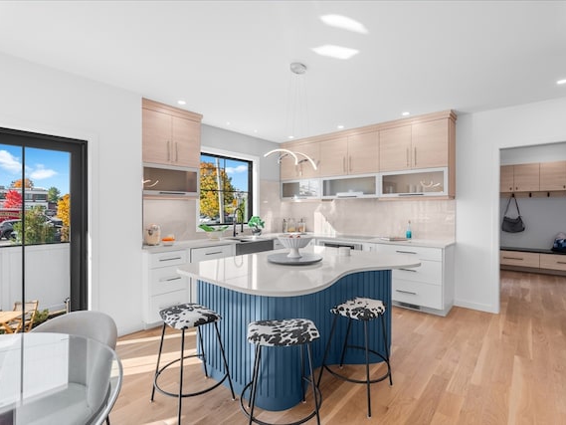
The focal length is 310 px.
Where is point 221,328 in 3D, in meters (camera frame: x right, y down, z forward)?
(-0.45, 0.85, 2.26)

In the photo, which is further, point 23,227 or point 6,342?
point 23,227

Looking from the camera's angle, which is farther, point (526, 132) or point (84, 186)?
point (526, 132)

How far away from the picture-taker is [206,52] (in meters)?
2.45

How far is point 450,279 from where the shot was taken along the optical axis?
3.96 meters

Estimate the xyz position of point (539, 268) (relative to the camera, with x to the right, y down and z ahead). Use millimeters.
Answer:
(5008, 1088, 6000)

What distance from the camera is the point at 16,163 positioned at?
2.66 meters

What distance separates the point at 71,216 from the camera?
2970mm

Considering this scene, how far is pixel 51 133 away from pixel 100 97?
0.60 m

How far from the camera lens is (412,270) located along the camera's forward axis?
387 centimetres

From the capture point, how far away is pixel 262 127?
463 centimetres

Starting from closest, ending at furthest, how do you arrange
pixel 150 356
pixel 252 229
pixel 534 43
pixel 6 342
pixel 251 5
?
pixel 6 342, pixel 251 5, pixel 534 43, pixel 150 356, pixel 252 229

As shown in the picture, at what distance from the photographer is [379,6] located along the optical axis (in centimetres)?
188

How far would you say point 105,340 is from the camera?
1578 mm

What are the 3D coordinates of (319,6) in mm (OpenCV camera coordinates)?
(226, -1267, 1894)

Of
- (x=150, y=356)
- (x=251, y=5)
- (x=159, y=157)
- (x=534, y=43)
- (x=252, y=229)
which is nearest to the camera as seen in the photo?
(x=251, y=5)

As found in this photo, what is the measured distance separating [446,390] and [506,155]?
19.3 feet

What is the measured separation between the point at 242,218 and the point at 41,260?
2.75m

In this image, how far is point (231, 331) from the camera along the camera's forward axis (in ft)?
7.13

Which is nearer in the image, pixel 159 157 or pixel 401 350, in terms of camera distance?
pixel 401 350

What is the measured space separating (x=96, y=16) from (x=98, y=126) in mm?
1292

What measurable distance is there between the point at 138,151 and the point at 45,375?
2526mm

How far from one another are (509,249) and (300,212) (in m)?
4.45
